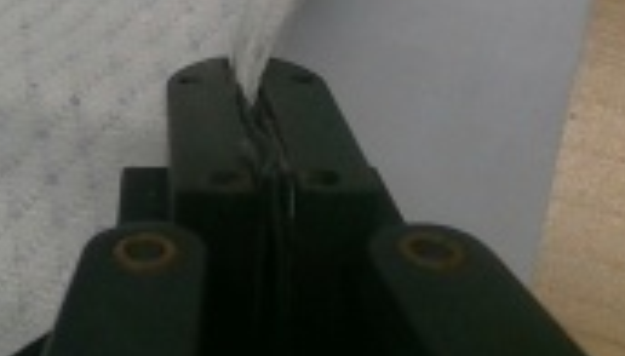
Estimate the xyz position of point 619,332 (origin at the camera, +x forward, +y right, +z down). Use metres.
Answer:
(0.138, 0.047, 0.023)

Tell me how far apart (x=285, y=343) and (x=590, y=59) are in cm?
8.9

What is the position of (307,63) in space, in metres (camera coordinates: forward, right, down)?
(0.125, -0.001, -0.018)

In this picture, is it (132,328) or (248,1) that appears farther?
(248,1)

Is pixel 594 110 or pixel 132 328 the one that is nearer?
pixel 132 328

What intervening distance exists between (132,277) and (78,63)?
0.06m

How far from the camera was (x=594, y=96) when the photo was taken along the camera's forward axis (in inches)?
5.60

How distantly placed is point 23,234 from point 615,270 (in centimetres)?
9.3

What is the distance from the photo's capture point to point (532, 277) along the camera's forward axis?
0.451ft

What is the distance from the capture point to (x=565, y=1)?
0.469 ft

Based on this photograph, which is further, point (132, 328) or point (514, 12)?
point (514, 12)

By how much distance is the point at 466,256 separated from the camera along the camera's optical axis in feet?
0.24

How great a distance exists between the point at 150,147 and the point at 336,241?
0.04 m

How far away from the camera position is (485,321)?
0.217ft

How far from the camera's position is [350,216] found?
0.08 meters

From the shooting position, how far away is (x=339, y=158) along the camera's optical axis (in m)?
0.08

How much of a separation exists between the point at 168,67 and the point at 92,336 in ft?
0.20

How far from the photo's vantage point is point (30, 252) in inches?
4.21

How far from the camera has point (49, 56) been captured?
0.376ft

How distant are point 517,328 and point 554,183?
0.258 ft

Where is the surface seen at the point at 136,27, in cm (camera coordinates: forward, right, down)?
(11.6, -2.7, -2.3)
